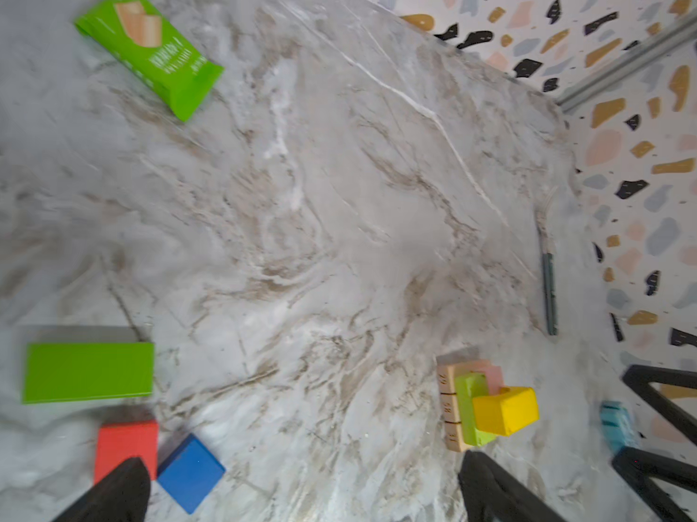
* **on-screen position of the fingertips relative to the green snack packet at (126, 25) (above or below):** below
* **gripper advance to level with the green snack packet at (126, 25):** 21.1 centimeters
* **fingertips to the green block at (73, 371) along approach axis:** 7.7 centimeters
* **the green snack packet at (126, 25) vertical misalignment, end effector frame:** up by 14.5 centimeters
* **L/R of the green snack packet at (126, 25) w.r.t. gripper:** left
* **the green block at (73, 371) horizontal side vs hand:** left
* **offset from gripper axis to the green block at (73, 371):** left by 12.5 centimeters, down by 2.4 centimeters
